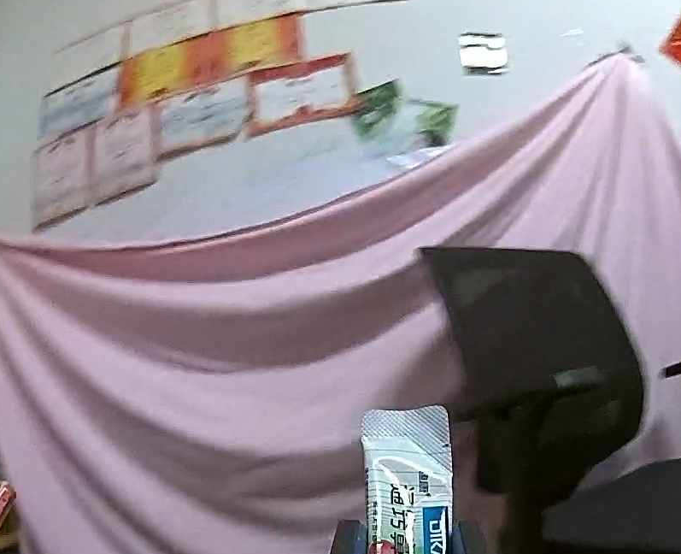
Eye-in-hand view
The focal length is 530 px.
Less than 1.5 meters from the camera: is that where the point at (x=288, y=438) is? Yes
Estimate the distance between the camera and the point at (x=610, y=75). 1.22 meters
What is the distance between the camera and the point at (x=163, y=168)? 1.30 meters
Distance to the point at (x=30, y=164) exceeds distance to the point at (x=645, y=91) by how much? 0.19 meters
How far is the point at (x=284, y=303) from where the picture was taken? 1.11 meters
Let me know the depth of the point at (x=522, y=81). 1.27 meters
What's the length of the vector from the point at (x=645, y=91) to the point at (x=30, y=164)? 1.72 meters
Between the point at (x=163, y=168) and the point at (x=610, y=75), how far is it? 1.19 meters
